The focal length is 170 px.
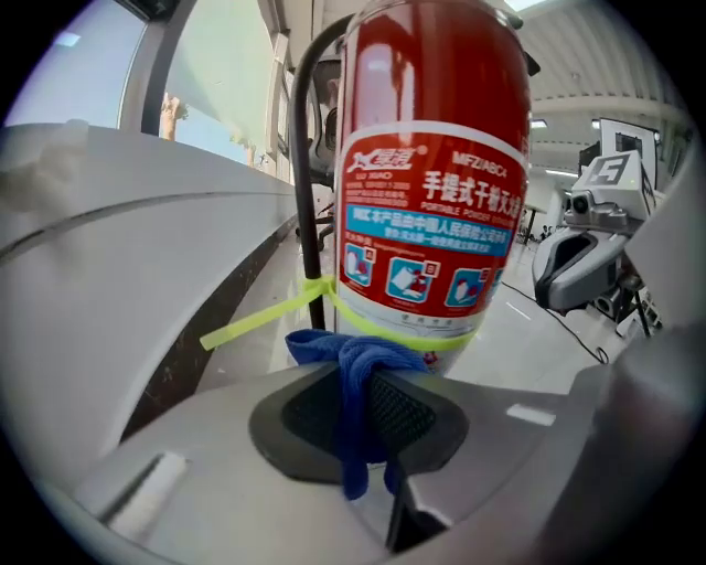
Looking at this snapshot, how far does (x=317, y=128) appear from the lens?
0.664m

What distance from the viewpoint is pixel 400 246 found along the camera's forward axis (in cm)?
7.0

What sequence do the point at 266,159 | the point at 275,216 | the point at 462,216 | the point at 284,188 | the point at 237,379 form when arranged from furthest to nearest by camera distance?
1. the point at 266,159
2. the point at 284,188
3. the point at 275,216
4. the point at 237,379
5. the point at 462,216

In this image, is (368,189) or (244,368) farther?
(244,368)

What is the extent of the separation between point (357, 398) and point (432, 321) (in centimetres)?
6.6

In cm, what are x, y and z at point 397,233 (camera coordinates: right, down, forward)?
(2.0, -2.0, 6.8)

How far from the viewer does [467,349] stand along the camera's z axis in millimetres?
316

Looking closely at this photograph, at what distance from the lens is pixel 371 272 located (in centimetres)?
8.2

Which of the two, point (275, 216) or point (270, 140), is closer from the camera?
point (275, 216)

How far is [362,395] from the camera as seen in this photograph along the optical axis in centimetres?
9.0

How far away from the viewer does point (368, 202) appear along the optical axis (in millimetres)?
72

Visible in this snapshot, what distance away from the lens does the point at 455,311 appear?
76 millimetres

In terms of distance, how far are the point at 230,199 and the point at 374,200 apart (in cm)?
47.7

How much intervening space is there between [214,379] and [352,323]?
30.2 centimetres

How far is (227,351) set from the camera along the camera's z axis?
0.274 meters

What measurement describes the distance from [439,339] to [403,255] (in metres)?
0.053

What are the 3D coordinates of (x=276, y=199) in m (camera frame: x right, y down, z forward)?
(-0.420, -0.452, 0.839)
